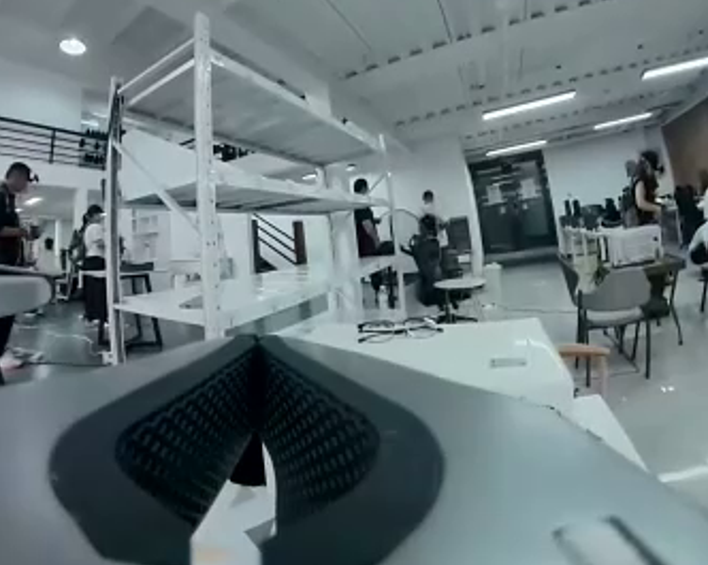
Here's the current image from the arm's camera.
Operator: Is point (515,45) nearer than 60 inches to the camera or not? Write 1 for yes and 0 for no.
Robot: 0
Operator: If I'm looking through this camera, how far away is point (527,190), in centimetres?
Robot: about 525.5 centimetres
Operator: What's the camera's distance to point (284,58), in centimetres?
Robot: about 205.9 centimetres
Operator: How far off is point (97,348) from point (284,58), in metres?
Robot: about 3.115 metres
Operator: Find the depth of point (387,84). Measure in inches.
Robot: about 120.9 inches
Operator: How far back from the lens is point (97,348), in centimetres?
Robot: about 246.2 centimetres
